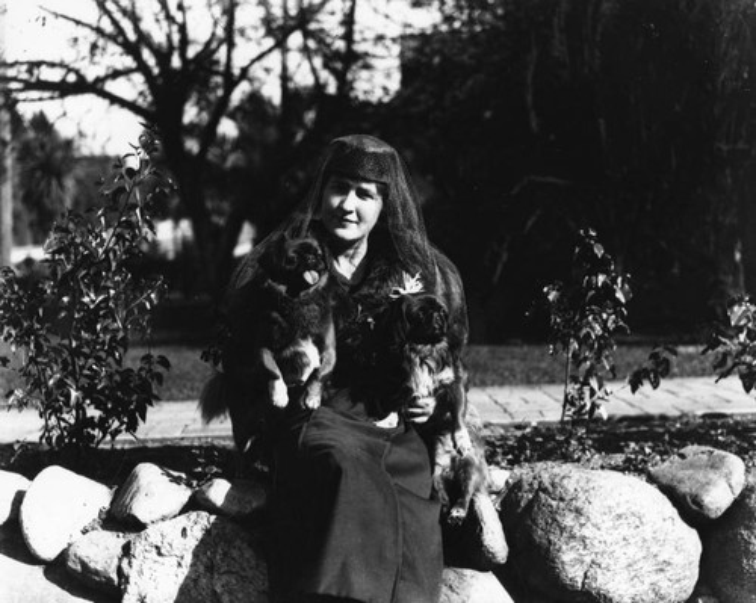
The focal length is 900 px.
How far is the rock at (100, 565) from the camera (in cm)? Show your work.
Opposite edges: (64, 554), (120, 564)
Physical span ≈ 22.1 cm
Span in pixels = √((120 − 64)² + (564 − 554)²) = 57 px
Depth = focal length × physical span ÷ span in pixels = 900 × 22.1 ÷ 57 = 348.9 cm
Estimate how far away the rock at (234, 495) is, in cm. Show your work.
Opposite edges: (193, 494), (266, 501)
Physical span ≈ 28.5 cm
Span in pixels = √((266 − 193)² + (501 − 494)²) = 73 px
Depth = focal length × physical span ÷ span in pixels = 900 × 28.5 ÷ 73 = 351.4 cm
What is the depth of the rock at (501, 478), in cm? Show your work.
Opposite edges: (497, 466), (497, 493)
Physical span ≈ 11.3 cm
Span in pixels = 493 − 466 = 27 px
Depth = focal length × physical span ÷ span in pixels = 900 × 11.3 ÷ 27 = 376.7 cm
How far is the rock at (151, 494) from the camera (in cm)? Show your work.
Opposite edges: (118, 486), (183, 509)
Physical span ≈ 27.4 cm
Span in pixels = √((183 − 118)² + (509 − 486)²) = 69 px
Depth = focal length × physical span ÷ span in pixels = 900 × 27.4 ÷ 69 = 357.4 cm
